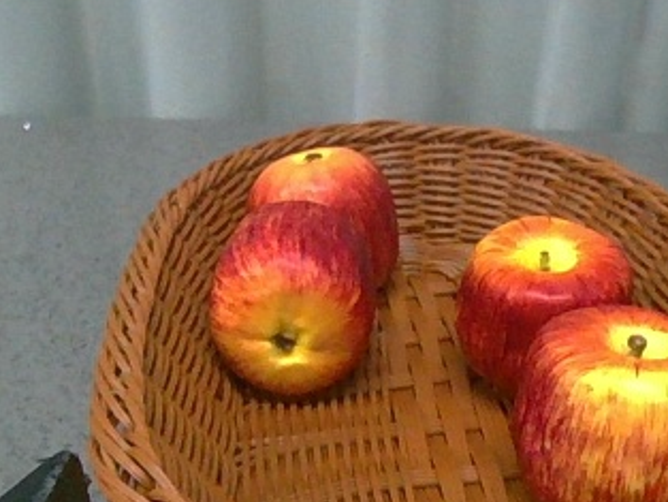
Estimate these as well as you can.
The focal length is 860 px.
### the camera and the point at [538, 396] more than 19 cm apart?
Yep.

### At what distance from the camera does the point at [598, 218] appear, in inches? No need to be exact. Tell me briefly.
The camera is separated from the point at [598, 218] by 16 in.

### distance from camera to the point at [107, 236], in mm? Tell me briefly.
The z-distance from the camera to the point at [107, 236] is 495 mm.

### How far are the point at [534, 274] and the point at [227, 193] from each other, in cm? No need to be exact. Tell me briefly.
distance from the point at [534, 274] to the point at [227, 193] is roughly 15 cm

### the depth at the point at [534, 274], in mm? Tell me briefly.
The z-distance from the camera to the point at [534, 274] is 310 mm.

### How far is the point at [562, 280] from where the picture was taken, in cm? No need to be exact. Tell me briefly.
The estimated depth of the point at [562, 280] from the camera is 31 cm.

